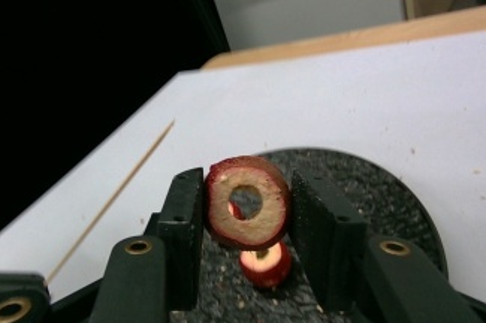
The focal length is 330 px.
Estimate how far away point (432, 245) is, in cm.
15.4
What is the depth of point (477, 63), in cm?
26.4
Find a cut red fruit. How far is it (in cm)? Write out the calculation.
Location: (266, 265)
Endpoints: (244, 273), (290, 260)
Size in the image = √((290 - 244)² + (273 - 260)²) = 48 px
True size ≈ 2.8 cm
Distance from the camera = focal length × true size / size in the image = 330 × 2.8 / 48 = 19.2 cm
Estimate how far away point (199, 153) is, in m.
0.38
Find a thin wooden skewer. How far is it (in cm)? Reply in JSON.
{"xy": [165, 132], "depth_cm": 47.0}
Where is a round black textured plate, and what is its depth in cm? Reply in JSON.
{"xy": [248, 322], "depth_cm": 18.5}
